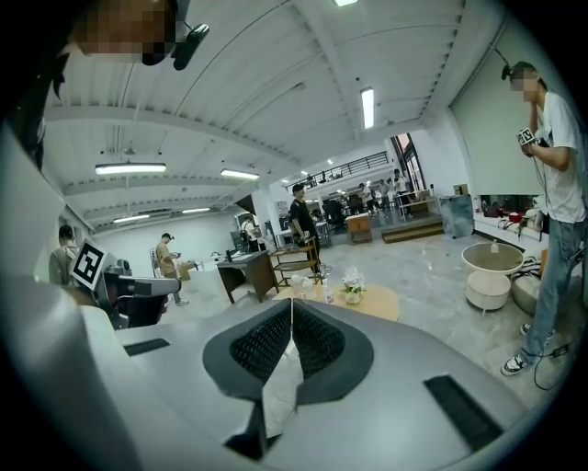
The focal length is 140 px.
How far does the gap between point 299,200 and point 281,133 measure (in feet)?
5.014

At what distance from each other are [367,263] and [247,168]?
3761 millimetres

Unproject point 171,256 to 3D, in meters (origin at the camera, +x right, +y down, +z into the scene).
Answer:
(-2.673, 0.518, 2.459)

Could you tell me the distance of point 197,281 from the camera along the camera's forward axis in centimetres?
295.2

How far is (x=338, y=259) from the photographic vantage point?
2940 millimetres

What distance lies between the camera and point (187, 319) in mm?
1779

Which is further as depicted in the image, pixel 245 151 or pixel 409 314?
pixel 245 151

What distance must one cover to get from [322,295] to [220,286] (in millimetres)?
2446

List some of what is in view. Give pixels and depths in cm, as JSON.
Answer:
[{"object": "table", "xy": [380, 299], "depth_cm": 77.3}]

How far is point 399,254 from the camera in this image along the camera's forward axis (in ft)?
7.185

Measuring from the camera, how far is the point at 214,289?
8.676 ft

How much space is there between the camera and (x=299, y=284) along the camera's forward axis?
1132 mm

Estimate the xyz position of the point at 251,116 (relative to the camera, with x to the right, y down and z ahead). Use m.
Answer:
(-0.660, -1.830, 1.769)

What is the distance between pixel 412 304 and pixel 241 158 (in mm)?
4005

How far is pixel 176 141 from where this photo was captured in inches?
63.94

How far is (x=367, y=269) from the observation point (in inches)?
82.07

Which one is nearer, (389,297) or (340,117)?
(389,297)

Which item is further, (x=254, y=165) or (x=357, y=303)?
(x=254, y=165)
